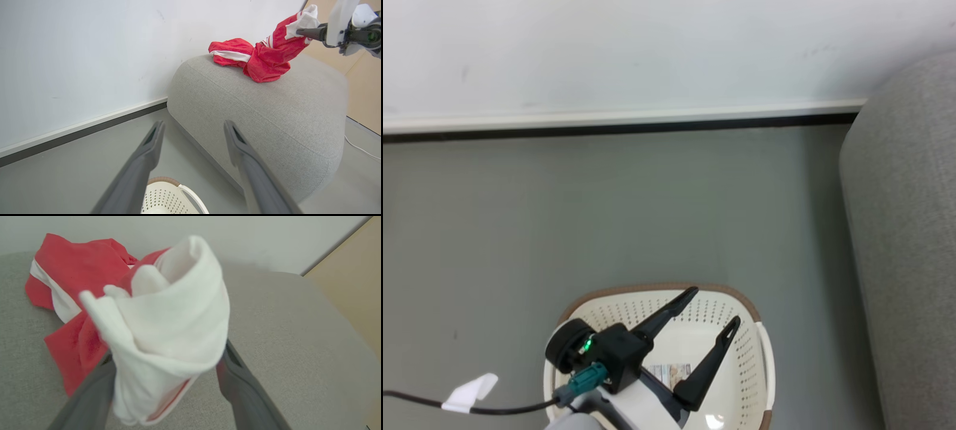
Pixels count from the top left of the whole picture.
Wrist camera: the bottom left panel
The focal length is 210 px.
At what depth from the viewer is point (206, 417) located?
0.806 ft

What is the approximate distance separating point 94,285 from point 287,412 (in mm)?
329

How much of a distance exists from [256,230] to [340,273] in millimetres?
435

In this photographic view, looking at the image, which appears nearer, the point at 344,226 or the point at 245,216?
the point at 245,216

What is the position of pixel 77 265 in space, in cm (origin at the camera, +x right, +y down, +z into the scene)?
(-12.9, -6.7, 22.0)

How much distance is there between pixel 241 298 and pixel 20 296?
1.206ft

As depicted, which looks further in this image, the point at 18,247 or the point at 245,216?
the point at 245,216

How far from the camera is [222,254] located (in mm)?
683

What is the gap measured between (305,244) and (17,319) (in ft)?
3.201

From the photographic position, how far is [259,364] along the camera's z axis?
1.129ft

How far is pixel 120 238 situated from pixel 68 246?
0.883ft

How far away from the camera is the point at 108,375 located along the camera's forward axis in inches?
3.00

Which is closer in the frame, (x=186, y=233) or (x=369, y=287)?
(x=186, y=233)

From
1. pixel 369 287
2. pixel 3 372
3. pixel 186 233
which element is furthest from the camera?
pixel 369 287

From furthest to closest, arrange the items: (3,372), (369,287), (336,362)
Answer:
(369,287) → (336,362) → (3,372)

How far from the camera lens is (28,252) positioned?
284 millimetres

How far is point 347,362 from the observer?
0.457 meters

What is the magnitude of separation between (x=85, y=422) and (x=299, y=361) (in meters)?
0.419

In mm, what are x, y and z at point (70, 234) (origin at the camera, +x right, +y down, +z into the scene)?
(-261, -194, 414)

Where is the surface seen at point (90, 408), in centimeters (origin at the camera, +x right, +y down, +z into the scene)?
(-3.3, 2.8, 6.3)

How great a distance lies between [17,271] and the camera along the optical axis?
0.249 metres

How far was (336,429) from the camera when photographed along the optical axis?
0.357m

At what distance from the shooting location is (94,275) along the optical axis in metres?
0.214
